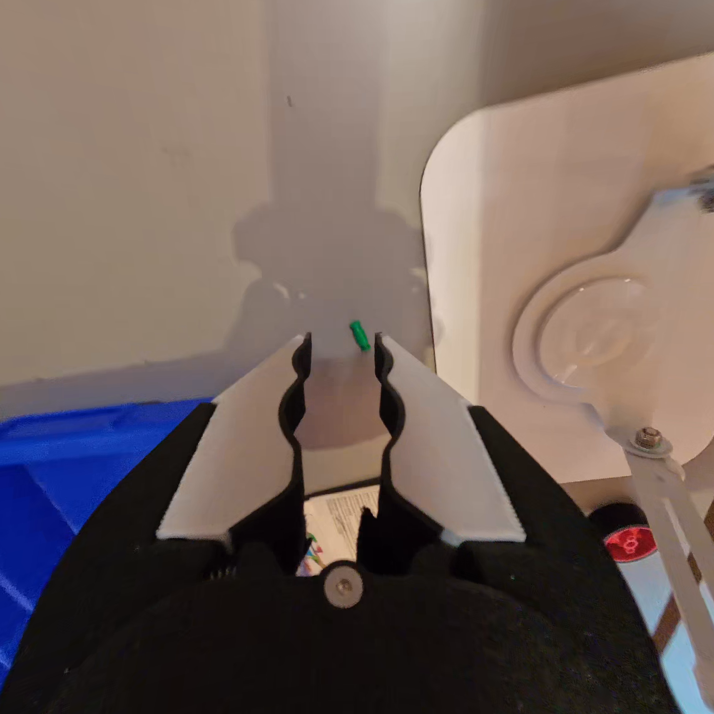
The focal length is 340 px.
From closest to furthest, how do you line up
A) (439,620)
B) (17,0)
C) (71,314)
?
(439,620)
(17,0)
(71,314)

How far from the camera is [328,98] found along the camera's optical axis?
154mm

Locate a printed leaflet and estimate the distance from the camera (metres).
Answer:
[339, 508], 0.245 metres

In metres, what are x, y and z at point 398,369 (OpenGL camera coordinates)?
(0.013, -0.004, -0.110)

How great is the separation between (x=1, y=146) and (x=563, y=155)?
263 mm

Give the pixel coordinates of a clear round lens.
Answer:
[599,331]

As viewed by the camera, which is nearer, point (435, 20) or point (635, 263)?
point (435, 20)

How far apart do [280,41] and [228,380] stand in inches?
6.61

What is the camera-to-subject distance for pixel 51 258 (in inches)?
7.09

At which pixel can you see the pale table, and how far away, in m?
(119, 189), 0.167 m

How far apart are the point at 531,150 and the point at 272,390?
0.158 metres

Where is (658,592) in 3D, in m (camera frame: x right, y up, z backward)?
(0.264, -0.207, -0.294)

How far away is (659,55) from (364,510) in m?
0.282

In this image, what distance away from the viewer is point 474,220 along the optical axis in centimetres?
17.0

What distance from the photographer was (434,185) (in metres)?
0.165

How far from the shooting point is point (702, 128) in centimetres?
15.5

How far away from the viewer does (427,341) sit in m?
0.199

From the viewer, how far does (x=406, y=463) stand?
0.249ft

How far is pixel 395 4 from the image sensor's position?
0.142 metres

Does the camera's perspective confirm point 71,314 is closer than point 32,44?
No

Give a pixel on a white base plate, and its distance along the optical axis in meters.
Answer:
(508, 180), 0.164 meters
